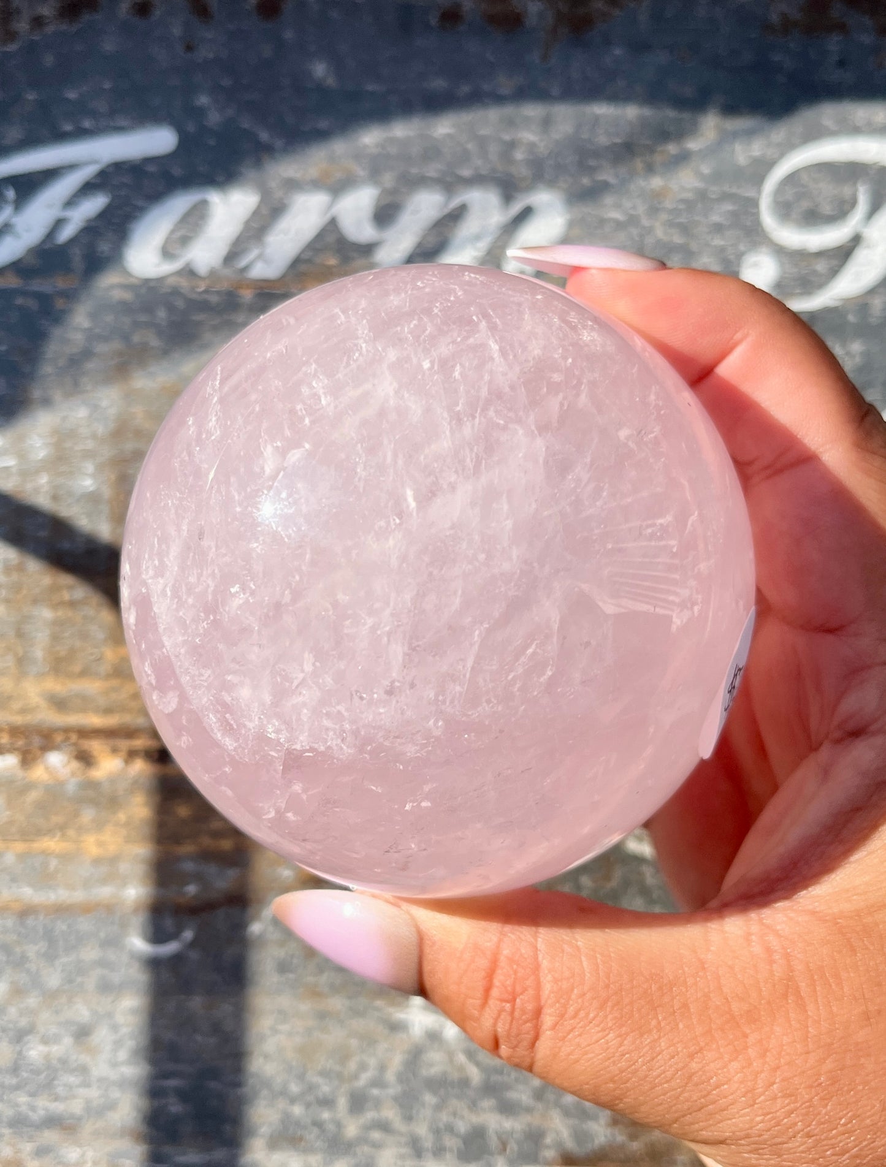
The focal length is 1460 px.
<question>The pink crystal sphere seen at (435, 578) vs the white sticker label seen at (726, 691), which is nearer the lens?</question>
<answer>the pink crystal sphere</answer>
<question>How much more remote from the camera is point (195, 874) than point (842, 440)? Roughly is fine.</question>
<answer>52 mm</answer>
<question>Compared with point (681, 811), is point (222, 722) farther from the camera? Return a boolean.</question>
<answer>false</answer>
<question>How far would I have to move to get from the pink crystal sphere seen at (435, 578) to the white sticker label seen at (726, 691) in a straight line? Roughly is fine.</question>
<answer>48 mm</answer>
